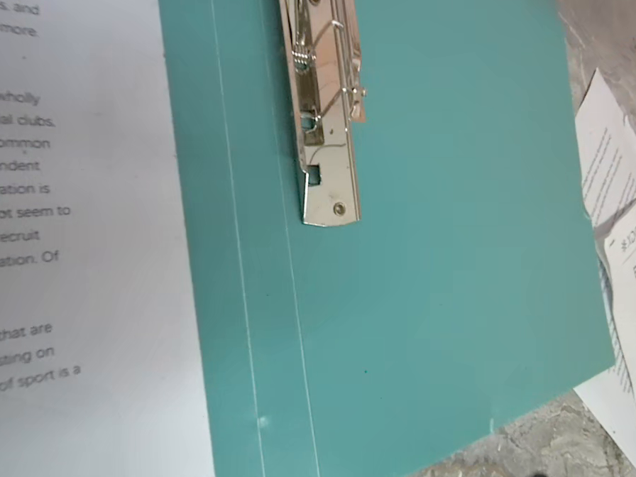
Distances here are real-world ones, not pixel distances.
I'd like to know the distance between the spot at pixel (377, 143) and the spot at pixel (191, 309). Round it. 11 cm
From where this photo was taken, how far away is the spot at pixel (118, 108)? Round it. 16 cm
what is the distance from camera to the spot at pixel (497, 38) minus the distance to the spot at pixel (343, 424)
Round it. 8 cm
